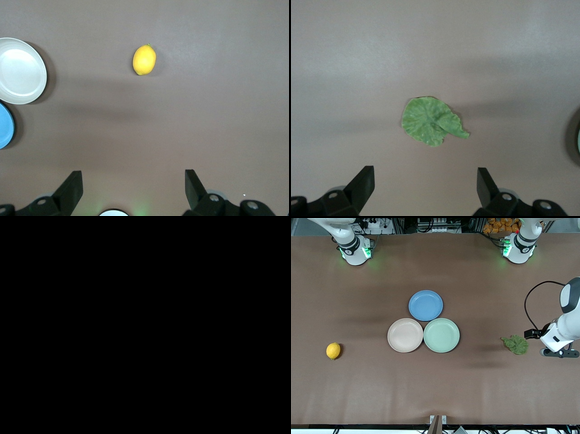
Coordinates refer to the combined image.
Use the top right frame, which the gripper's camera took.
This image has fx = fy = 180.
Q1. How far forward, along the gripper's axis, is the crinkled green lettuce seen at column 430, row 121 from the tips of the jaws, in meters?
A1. 0.218 metres

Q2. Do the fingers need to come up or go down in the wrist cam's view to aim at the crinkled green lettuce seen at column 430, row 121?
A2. Up

